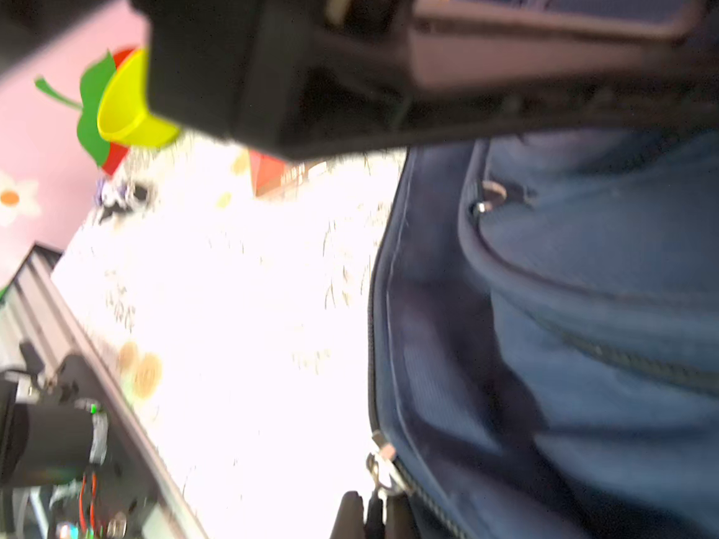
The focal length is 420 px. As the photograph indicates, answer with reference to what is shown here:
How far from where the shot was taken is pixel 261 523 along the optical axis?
0.275 meters

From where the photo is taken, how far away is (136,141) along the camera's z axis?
462 mm

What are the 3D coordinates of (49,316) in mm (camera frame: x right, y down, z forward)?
(-354, 51, 493)

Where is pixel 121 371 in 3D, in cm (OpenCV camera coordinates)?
(-22.3, 9.0, 40.0)

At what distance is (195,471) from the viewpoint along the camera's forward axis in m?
0.318

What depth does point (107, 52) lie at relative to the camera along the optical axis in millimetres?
534

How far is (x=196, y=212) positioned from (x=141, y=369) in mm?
147

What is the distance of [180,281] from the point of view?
1.314 feet

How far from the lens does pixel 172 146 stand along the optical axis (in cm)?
48.5

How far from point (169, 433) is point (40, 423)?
9.4 cm

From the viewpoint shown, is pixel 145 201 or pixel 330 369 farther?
pixel 145 201

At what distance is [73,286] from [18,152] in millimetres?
172

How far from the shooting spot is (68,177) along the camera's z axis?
1.843 ft

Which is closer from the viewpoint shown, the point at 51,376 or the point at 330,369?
the point at 330,369

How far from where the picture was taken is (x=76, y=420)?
35.4cm

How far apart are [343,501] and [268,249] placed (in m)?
0.285

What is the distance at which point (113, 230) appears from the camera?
489 millimetres

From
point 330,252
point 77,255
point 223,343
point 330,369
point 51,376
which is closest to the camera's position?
point 330,369

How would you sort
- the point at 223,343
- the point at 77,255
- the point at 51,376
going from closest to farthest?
the point at 223,343 → the point at 51,376 → the point at 77,255

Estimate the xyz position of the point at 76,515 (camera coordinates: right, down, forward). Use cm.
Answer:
(-22.3, 18.3, 33.7)

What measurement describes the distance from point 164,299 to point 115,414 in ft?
0.336

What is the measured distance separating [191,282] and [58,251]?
315mm

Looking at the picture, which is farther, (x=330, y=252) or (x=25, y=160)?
(x=25, y=160)
